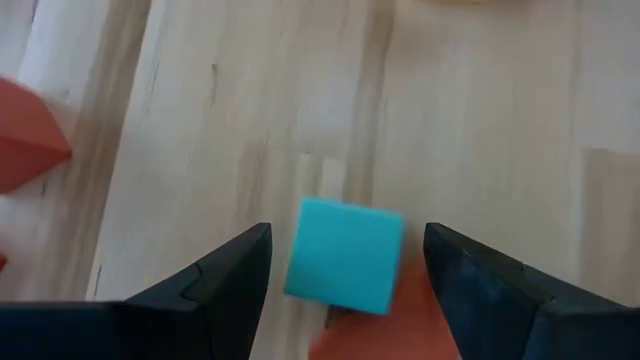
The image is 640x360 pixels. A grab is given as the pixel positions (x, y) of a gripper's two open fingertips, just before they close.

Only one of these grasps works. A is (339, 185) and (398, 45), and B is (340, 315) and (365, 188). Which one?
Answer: B

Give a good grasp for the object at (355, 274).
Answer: [[263, 232], [412, 262]]

